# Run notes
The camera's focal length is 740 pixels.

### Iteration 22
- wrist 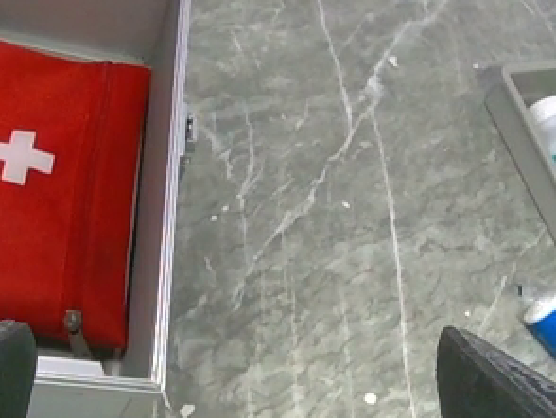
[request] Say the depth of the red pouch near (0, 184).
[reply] approx. 14.9 inches
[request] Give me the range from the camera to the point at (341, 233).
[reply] approx. 19.2 inches

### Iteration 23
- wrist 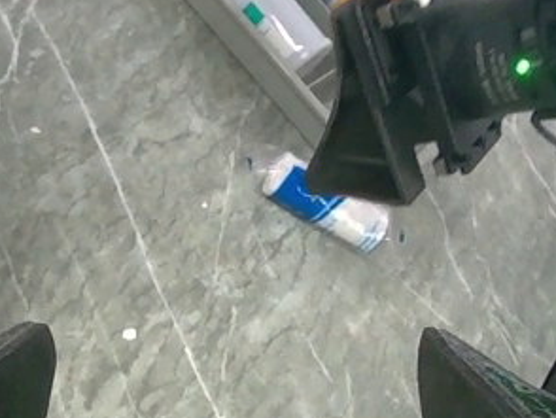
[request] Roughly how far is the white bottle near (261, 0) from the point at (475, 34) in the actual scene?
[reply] approx. 7.9 inches
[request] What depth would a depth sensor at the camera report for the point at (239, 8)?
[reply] approx. 19.7 inches
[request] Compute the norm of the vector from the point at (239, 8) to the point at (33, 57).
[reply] approx. 5.4 inches

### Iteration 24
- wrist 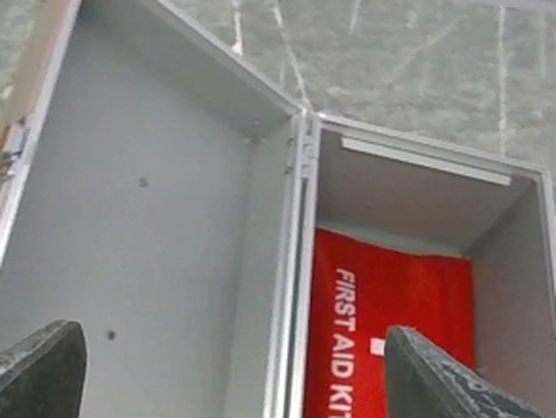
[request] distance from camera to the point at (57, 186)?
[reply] approx. 13.5 inches

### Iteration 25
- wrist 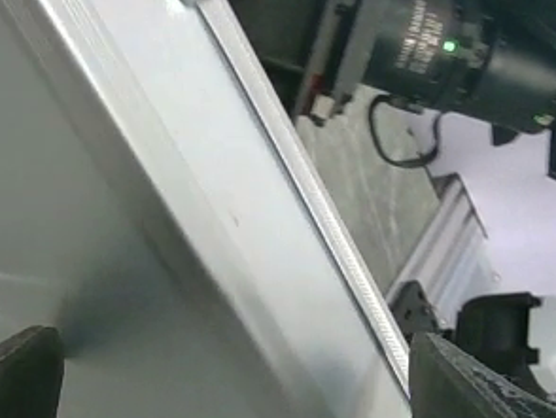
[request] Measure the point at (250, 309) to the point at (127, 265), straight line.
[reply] approx. 0.9 inches
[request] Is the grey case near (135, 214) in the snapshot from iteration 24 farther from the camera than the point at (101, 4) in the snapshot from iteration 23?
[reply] no
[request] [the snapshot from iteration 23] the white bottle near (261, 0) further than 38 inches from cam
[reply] no

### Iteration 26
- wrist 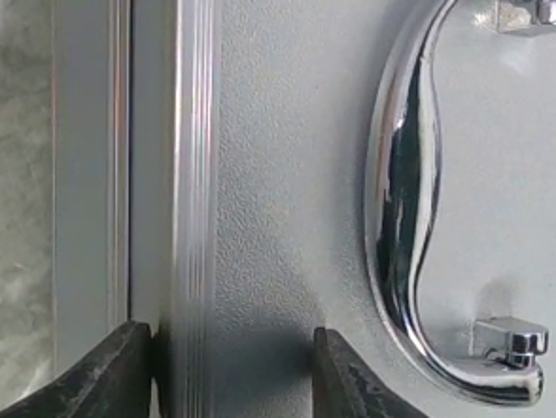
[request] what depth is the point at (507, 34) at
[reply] approx. 6.3 inches
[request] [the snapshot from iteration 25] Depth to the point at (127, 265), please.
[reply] approx. 5.1 inches
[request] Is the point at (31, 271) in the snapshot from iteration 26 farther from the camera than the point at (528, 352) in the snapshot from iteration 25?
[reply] no
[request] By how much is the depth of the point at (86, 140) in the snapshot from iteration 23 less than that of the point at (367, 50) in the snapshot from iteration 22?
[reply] 5.3 inches
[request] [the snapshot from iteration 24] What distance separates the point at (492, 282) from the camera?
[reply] approx. 19.8 inches
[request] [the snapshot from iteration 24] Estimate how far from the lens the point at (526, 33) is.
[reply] approx. 29.0 inches
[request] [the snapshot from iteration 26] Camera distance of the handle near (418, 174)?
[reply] approx. 5.8 inches
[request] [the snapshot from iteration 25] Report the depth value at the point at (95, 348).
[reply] approx. 5.8 inches
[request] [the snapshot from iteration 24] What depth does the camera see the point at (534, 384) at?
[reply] approx. 16.6 inches
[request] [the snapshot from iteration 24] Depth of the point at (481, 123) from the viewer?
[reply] approx. 25.8 inches
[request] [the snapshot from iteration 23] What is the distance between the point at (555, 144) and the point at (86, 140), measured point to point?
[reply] approx. 16.0 inches
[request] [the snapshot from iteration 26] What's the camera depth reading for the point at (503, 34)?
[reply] approx. 6.3 inches
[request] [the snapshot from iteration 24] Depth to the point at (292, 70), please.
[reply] approx. 24.8 inches
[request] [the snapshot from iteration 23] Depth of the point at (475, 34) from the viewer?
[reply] approx. 13.2 inches
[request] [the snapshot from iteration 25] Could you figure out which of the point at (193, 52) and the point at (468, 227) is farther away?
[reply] the point at (468, 227)
